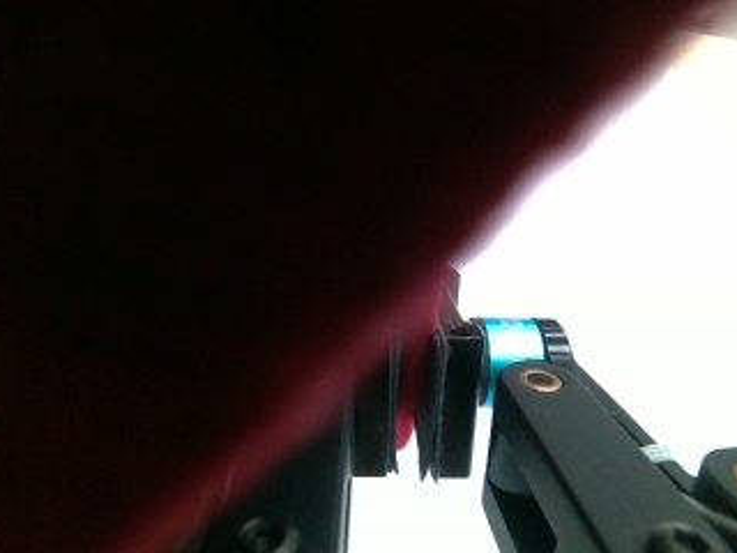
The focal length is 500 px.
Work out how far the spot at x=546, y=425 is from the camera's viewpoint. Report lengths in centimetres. Depth: 6.2 cm.
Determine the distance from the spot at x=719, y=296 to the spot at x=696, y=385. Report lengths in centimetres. Straight line: 6.0 cm.
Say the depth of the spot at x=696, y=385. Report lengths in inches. Its depth is about 8.8 in.
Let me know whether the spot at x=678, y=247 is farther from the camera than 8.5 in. yes
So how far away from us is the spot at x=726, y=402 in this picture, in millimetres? Estimated at 217 mm.
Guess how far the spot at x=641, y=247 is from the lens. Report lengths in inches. It's roughly 11.2 in from the lens.
